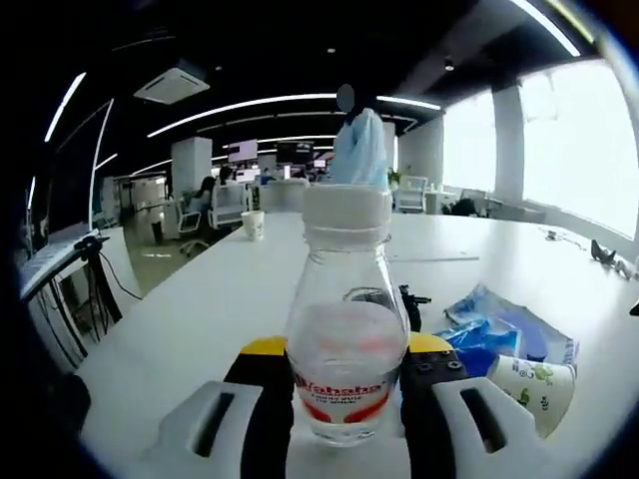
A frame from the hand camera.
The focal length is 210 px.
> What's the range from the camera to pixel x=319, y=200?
About 7.4 centimetres.
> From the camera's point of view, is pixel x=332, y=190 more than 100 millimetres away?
No.
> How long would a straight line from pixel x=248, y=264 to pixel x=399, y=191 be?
About 299.5 centimetres.
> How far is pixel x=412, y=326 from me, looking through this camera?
About 23.8 centimetres.
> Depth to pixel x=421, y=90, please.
About 310.2 centimetres.
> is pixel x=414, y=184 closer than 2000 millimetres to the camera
No.
